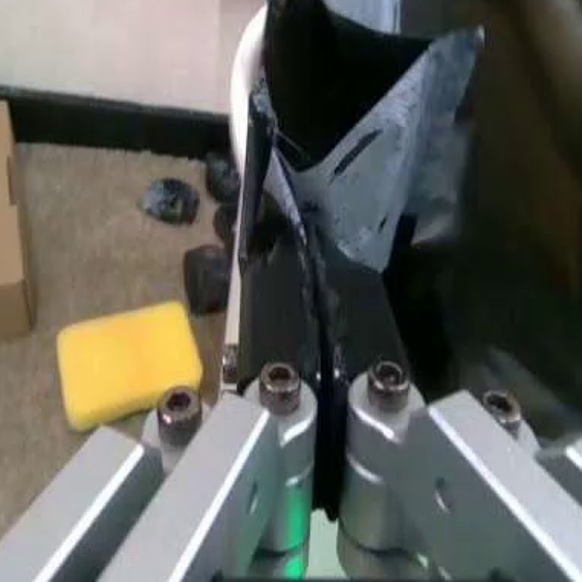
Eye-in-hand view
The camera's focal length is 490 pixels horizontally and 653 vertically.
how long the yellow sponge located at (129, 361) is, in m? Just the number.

0.114

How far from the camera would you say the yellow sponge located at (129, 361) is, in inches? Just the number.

16.4

